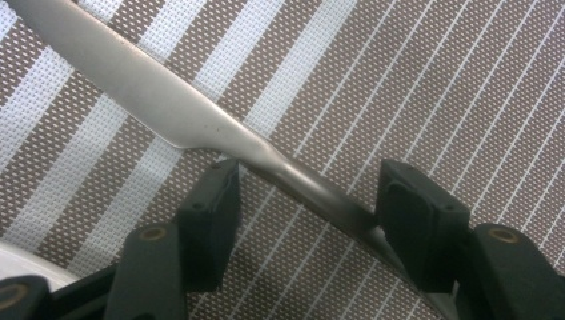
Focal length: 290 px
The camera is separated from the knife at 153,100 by 107 mm.
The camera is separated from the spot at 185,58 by 109 mm.
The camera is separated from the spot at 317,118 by 118 mm.
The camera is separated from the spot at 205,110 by 110 mm.
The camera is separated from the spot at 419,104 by 125 mm.
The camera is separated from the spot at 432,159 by 127 mm.
